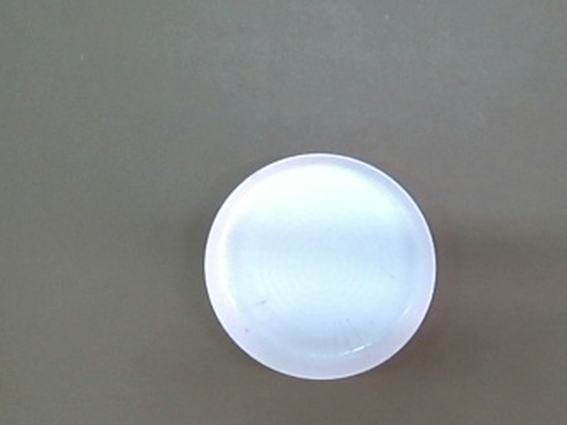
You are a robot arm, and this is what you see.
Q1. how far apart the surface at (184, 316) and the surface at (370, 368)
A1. Roughly 162 mm.

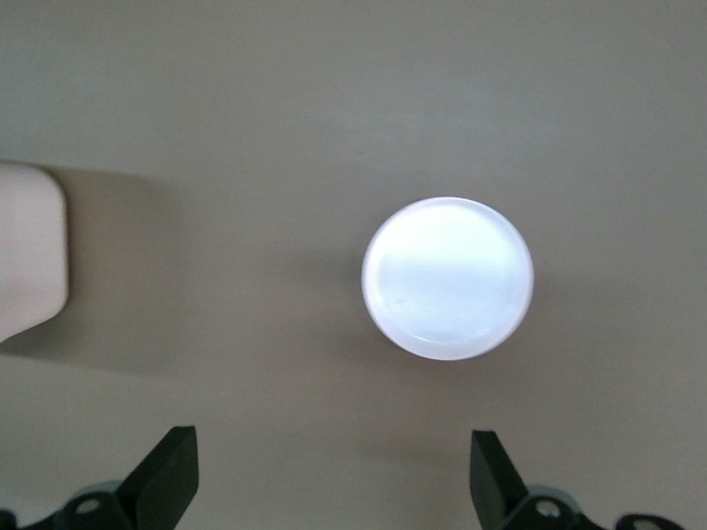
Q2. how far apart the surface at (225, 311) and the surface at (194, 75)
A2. Roughly 281 mm.

